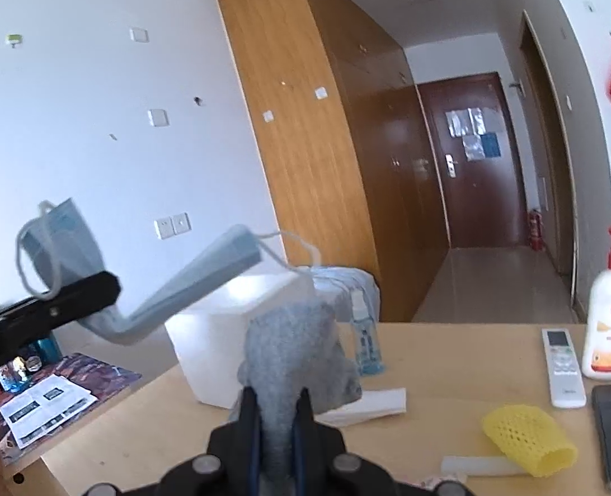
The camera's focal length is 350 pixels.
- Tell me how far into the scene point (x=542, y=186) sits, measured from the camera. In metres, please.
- 2.87 metres
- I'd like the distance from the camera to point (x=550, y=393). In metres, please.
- 0.30 metres
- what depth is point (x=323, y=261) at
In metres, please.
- 2.01 metres
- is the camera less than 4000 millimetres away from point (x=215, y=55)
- yes
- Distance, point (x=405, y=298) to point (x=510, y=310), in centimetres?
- 80 centimetres
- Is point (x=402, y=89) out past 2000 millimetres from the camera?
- yes
